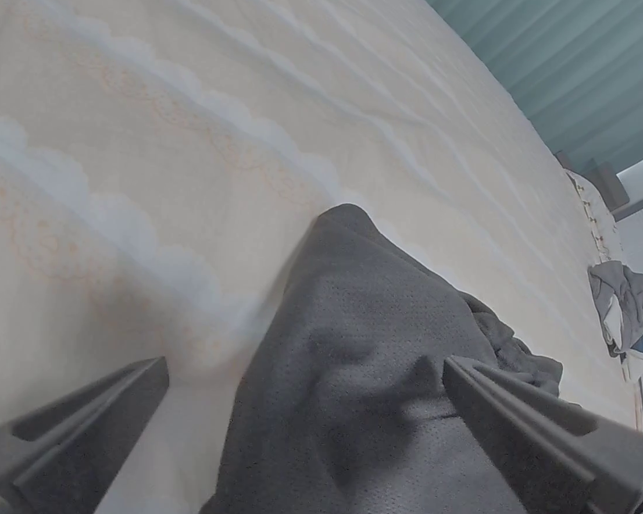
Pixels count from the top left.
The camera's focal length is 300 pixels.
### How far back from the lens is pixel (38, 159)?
7.1 centimeters

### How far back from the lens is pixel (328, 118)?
17.2 centimeters

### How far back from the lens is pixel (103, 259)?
8.0 centimeters

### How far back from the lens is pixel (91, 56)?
9.3 centimeters

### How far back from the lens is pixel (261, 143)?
13.5 centimeters

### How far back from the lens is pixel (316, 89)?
18.3 centimeters

